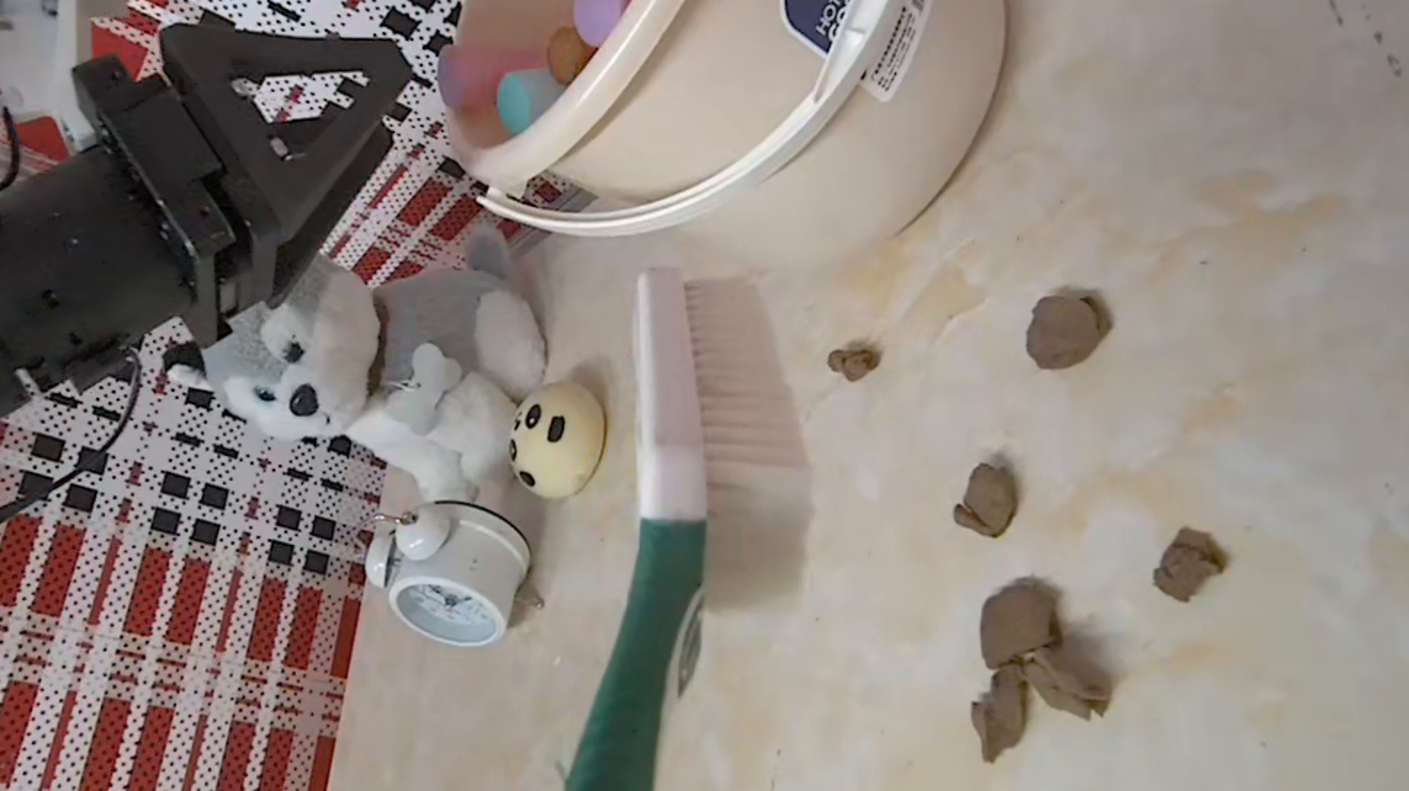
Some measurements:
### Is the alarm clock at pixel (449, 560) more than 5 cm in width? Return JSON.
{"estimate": true}

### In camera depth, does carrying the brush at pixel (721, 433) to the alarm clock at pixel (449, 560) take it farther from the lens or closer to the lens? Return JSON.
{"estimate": "farther"}

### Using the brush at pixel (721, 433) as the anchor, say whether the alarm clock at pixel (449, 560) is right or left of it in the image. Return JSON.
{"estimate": "left"}

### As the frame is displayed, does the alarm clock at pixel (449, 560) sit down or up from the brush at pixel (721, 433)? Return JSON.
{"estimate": "down"}

